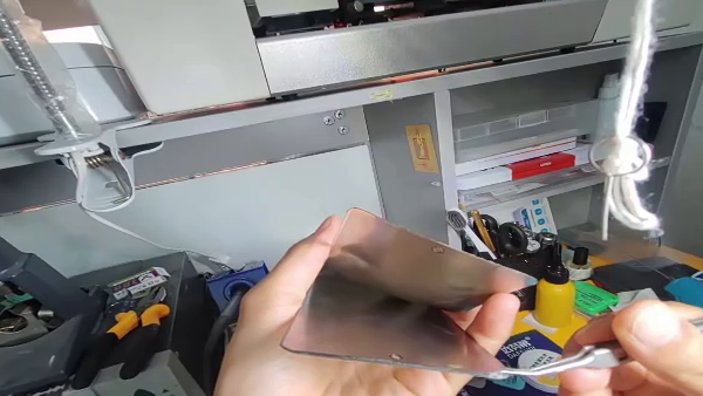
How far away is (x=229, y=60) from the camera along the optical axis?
0.856ft

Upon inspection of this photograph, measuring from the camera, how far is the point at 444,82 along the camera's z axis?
32.4cm

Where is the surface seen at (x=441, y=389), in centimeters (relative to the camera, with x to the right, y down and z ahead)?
(3.7, 10.4, 14.8)

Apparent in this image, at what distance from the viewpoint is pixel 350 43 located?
287 millimetres

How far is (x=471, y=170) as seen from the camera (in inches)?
15.51

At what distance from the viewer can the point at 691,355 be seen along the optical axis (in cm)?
10.6

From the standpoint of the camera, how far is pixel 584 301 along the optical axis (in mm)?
430

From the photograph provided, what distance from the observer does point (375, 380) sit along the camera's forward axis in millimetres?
154

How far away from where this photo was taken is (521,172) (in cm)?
39.4

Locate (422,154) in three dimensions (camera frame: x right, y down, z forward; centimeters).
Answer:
(7.2, -5.8, 38.8)

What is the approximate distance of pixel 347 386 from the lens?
149 millimetres

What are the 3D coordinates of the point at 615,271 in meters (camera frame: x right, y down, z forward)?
(0.334, 0.124, 0.473)
